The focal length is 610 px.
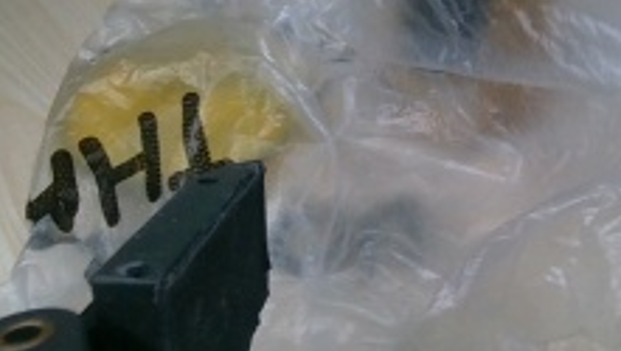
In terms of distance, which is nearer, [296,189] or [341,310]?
[341,310]

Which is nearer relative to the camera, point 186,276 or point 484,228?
point 186,276

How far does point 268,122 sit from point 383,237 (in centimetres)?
6.0

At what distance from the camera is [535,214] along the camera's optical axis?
0.192 metres

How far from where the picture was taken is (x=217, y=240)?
81mm

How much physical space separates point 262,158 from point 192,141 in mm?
26

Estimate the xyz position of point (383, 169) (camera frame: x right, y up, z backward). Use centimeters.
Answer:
(2.6, 0.2, -21.2)

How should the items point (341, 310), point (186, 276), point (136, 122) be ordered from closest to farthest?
point (186, 276) → point (341, 310) → point (136, 122)

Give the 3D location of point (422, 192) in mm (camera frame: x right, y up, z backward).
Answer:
(38, -6, -204)

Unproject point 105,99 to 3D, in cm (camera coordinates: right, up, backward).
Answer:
(-6.3, 2.4, -20.5)

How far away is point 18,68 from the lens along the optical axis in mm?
270

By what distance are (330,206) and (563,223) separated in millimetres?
77

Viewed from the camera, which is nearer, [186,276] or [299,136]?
[186,276]

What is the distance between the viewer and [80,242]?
18.4cm

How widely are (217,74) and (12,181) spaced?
0.266ft

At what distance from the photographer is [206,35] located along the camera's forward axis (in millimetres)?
225

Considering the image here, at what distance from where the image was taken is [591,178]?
0.645 feet

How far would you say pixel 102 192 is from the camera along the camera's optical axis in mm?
194

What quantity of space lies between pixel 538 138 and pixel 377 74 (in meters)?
0.064

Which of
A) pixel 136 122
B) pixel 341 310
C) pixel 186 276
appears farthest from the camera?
pixel 136 122

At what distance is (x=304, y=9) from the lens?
23.2cm

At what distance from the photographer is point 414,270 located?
0.186 m
